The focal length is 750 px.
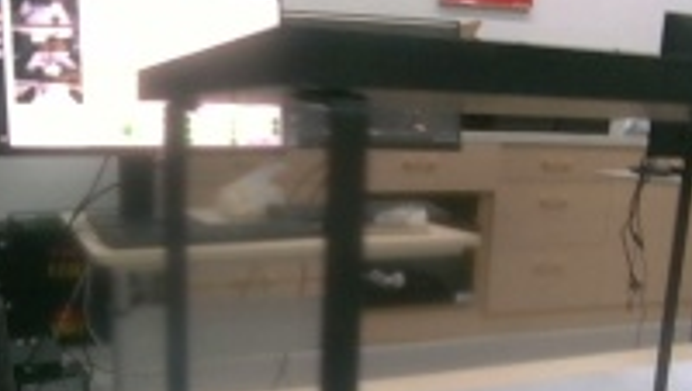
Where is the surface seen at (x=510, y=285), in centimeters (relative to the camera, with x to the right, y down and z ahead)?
(66.6, 37.1, 308.2)

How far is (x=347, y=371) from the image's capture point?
0.669 feet

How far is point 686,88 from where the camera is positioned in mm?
250

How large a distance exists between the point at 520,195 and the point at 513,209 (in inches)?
2.40

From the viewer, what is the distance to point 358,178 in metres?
0.204

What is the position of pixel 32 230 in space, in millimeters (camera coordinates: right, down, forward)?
(-1128, 124, 2652)

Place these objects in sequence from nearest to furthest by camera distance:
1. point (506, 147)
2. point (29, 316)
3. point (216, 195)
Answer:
point (216, 195) < point (29, 316) < point (506, 147)

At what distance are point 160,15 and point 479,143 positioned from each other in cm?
168.0

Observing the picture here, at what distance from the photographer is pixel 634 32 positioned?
12.286 feet

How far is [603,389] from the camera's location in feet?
1.875

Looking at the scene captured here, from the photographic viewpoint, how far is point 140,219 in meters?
1.620

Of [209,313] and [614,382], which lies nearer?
[209,313]

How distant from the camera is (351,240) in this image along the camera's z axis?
203 mm

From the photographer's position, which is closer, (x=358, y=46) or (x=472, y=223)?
(x=358, y=46)

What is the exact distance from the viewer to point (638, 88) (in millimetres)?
243

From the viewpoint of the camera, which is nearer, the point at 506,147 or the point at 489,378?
the point at 489,378

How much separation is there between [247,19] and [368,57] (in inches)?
58.70

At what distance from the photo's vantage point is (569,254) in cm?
315.3

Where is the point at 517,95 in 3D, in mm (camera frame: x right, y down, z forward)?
(50, -29, 226)

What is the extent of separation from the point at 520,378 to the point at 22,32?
4.038 feet

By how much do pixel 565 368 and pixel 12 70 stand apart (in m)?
1.219

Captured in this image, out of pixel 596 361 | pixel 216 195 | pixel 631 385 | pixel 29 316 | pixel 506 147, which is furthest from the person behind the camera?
pixel 506 147

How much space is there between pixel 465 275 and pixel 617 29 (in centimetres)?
151.0
